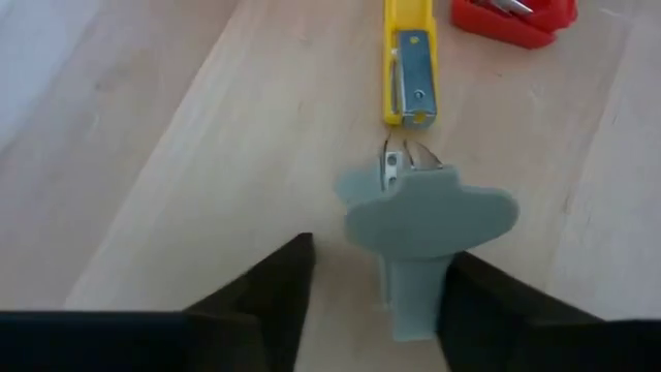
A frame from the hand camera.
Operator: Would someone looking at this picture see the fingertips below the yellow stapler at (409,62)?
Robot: Yes.
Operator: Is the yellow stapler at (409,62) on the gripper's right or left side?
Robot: Should be right.
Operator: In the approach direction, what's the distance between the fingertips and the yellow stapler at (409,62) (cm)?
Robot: 1.8 centimetres forward.
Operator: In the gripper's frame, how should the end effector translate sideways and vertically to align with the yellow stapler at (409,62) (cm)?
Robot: It's 1.4 centimetres right and 5.7 centimetres up in the gripper's frame.
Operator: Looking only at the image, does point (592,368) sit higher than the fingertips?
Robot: No.
